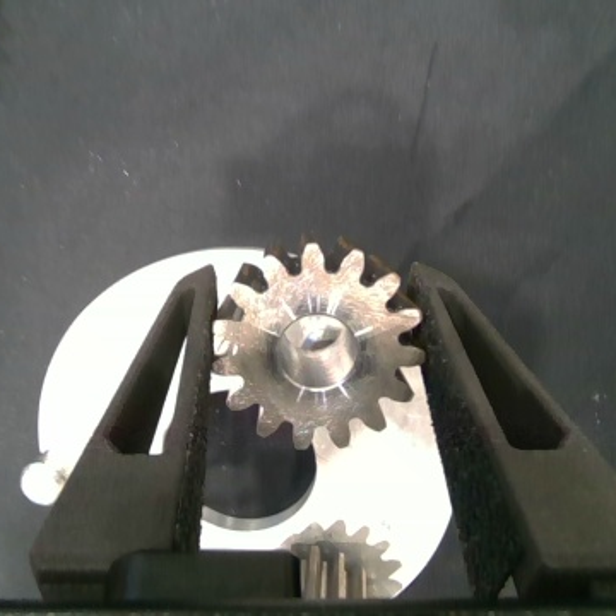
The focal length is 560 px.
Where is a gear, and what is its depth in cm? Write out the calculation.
Position in the image: (315, 363)
Endpoints: (313, 243), (322, 426)
Apparent span = sqrt((322 - 313)^2 + (426 - 243)^2) = 183 px
Actual span: about 3.7 cm
Depth = focal length * actual span / apparent span = 560 * 3.7 / 183 = 11.3 cm
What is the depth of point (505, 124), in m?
0.15
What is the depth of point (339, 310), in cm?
10.7
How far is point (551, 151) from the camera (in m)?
0.15
